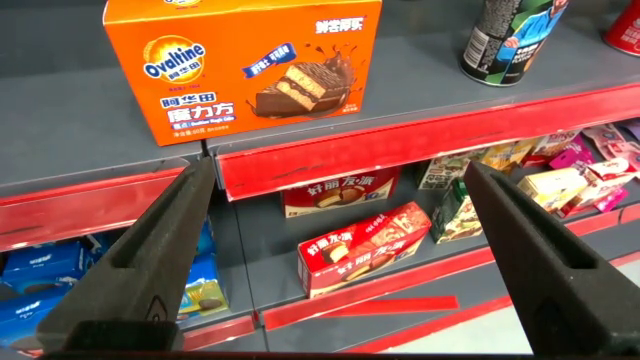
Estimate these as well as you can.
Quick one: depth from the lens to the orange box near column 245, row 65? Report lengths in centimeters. 23.9 cm
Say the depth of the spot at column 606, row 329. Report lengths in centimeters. 6.2 cm
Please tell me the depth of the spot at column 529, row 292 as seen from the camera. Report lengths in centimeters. 8.5 cm
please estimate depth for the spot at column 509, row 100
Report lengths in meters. 0.336 m
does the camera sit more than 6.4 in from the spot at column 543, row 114 Yes
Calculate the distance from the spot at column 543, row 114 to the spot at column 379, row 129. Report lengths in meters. 0.198 m
